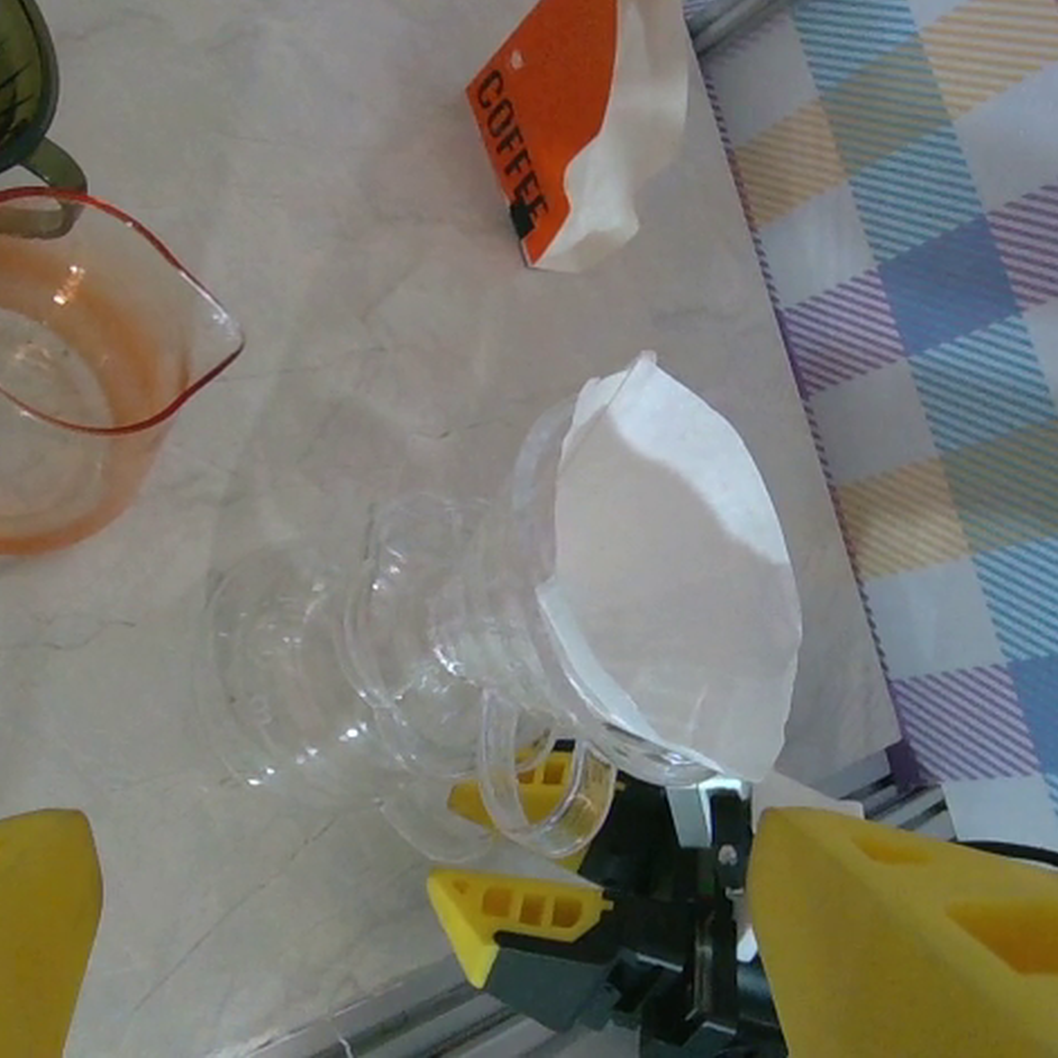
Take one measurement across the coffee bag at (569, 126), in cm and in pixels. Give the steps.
Physical span ≈ 12.6 cm
Edge pixels: (479, 126), (683, 126)
Span in the image = 683 - 479 = 204 px
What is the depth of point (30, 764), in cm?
28.2
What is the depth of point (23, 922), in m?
0.077
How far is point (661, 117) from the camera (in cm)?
48.4
